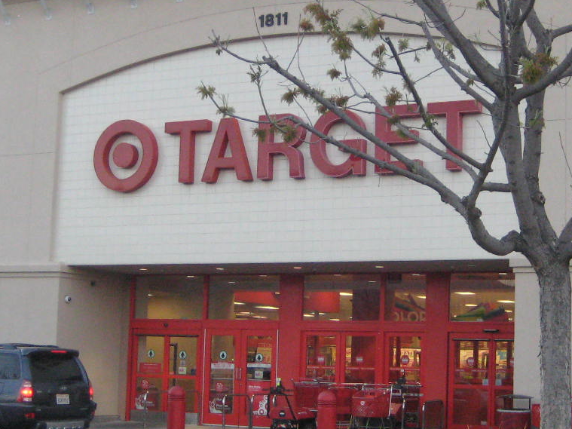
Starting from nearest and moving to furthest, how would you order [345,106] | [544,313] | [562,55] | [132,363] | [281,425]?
[544,313] < [345,106] < [562,55] < [281,425] < [132,363]

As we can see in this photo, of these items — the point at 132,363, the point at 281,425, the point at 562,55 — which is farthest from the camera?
the point at 132,363

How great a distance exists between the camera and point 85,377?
19161 mm

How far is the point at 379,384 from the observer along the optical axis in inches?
919

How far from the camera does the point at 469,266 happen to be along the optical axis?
72.5 feet

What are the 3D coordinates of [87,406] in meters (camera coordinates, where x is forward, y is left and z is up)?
(18.85, 3.27, -3.16)

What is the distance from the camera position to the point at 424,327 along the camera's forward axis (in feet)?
76.8

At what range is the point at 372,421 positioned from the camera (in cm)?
2130

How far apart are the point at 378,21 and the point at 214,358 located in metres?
17.2

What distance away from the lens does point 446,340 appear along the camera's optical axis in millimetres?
23135

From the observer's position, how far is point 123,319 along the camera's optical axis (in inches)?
1049

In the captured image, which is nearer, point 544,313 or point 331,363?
point 544,313

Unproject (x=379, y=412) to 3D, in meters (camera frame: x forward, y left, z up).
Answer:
(20.50, -1.68, -3.55)

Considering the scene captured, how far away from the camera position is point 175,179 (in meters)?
23.8

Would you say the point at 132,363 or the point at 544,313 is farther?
the point at 132,363

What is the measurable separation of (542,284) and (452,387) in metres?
15.5

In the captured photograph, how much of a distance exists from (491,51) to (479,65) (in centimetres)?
1293

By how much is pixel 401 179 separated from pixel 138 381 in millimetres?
8705

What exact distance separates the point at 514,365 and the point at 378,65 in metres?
12.9

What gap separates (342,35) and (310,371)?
16.2m

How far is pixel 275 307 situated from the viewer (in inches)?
990

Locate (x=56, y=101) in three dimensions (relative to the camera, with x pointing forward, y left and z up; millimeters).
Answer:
(25152, 5023, 2481)

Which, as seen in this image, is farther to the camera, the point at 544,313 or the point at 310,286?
the point at 310,286
